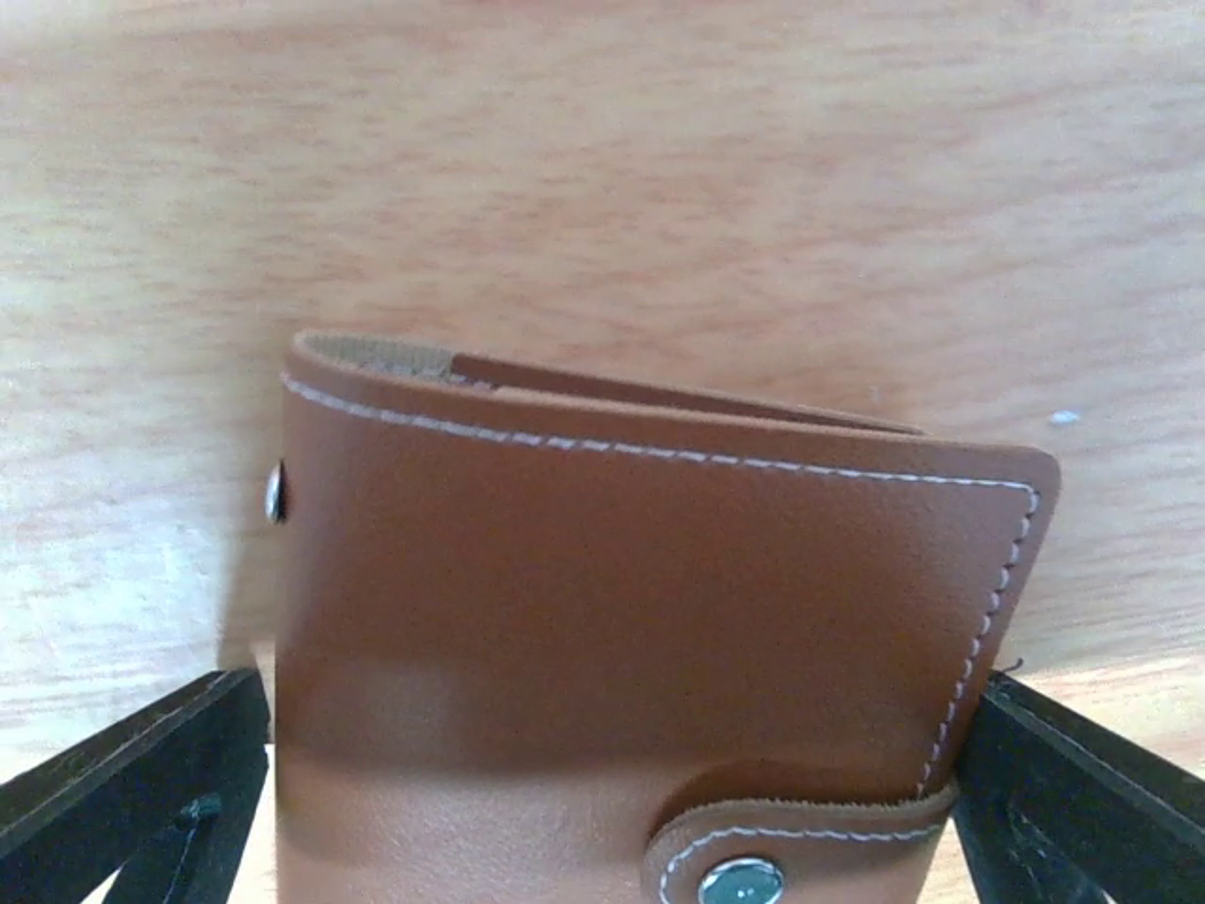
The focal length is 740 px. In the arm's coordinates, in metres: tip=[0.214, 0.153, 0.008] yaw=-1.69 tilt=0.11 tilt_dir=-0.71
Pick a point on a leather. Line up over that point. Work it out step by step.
Leather: at (599, 613)
Spot straight below the gripper: (601, 709)
Offset right in the picture ≈ -0.001 m
Offset up in the picture ≈ 0.027 m
Picture right, in the arm's axes = (cos(yaw), sin(yaw)) = (cos(-1.69), sin(-1.69)) = (-0.119, -0.993)
Picture up, in the arm's axes = (-sin(yaw), cos(yaw)) = (0.993, -0.119)
Move = offset right · picture right + offset up · picture up = -0.001 · (-0.119, -0.993) + 0.027 · (0.993, -0.119) = (0.027, -0.002) m
Target = tip + move = (0.214, 0.153) + (0.027, -0.002) = (0.241, 0.151) m
Distance to move = √(0.027² + (-0.002)²) = 0.027 m
Lined up already (within 0.02 m)? 0.027 ≥ 0.02, so no
